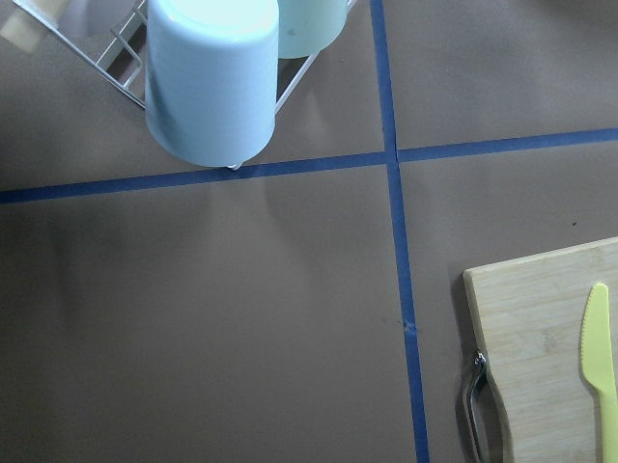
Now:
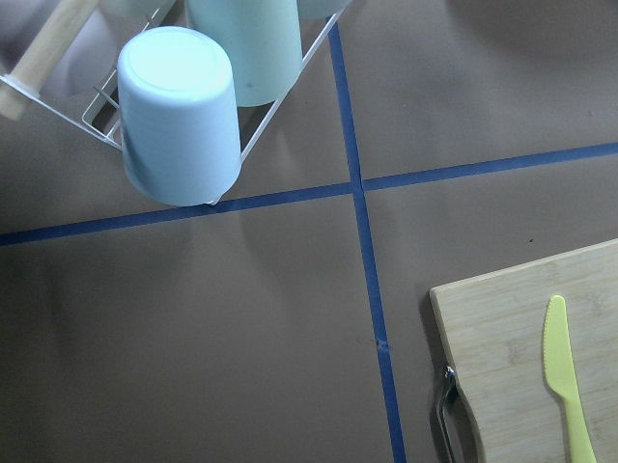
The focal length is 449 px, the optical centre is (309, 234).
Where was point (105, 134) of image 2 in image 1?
[122, 84]
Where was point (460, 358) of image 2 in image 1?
[492, 344]
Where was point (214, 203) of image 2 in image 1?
[237, 167]
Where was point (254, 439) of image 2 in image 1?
[270, 419]
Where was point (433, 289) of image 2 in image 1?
[468, 271]
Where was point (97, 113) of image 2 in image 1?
[112, 60]
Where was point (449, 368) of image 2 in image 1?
[480, 355]
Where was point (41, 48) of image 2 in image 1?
out of view
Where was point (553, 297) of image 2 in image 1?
[596, 285]
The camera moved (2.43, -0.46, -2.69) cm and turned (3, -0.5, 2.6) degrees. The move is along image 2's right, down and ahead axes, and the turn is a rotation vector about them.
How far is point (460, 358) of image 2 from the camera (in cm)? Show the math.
Match in image 1: (492, 344)
Lens distortion: small
Corrected for the turn = (492, 344) rotated by (-3, 0.5, -2.6) degrees = (505, 361)
Parallax in x = 505 - 460 = 45 px
Pixels from centre = 505 - 309 = 196 px
Depth = (focal length * move right - pixels from centre * move ahead) / parallax = (449 * 2.43 - 196 * (-2.69)) / 45 = (1091.07 - (-527.24)) / 45 = 1618.31 / 45 = 36.0 cm
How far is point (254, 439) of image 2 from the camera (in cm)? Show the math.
Match in image 1: (270, 419)
Lens distortion: small
Corrected for the turn = (270, 419) rotated by (-3, 0.5, -2.6) degrees = (282, 449)
Parallax in x = 282 - 254 = 28 px
Pixels from centre = 282 - 309 = -27 px
Depth = (focal length * move right - pixels from centre * move ahead) / parallax = (449 * 2.43 - (-27) * (-2.69)) / 28 = (1091.07 - 72.63) / 28 = 1018.44 / 28 = 36.4 cm
